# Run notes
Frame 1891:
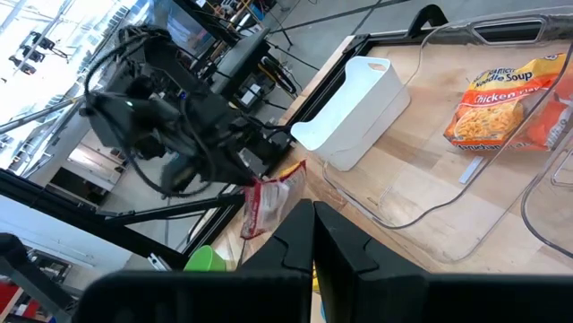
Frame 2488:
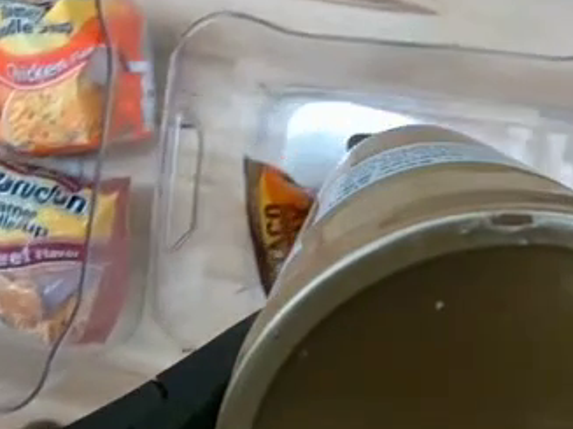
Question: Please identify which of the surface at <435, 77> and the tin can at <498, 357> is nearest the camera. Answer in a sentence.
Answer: Looking at the surface at <435, 77> and the tin can at <498, 357>, what sits nearer the lens is the tin can at <498, 357>.

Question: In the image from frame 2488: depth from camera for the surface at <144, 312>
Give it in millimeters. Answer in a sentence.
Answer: Seen from the camera, the surface at <144, 312> lies at a depth of 422mm.

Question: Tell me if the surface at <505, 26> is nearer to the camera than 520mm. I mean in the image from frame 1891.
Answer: Yes.

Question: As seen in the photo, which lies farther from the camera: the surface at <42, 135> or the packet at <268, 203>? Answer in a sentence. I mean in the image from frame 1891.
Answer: In terms of distance to the camera, between the surface at <42, 135> and the packet at <268, 203> the larger belongs to the surface at <42, 135>.

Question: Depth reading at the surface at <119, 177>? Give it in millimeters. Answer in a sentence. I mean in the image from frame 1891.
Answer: The surface at <119, 177> is at a depth of 4550mm.

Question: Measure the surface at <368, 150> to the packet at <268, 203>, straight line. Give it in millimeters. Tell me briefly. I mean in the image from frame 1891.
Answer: Straight-line distance, the surface at <368, 150> to the packet at <268, 203>: 204mm.

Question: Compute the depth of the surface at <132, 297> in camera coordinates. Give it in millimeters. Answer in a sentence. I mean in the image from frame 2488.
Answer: From where the picture was taken, the surface at <132, 297> is about 424mm away.

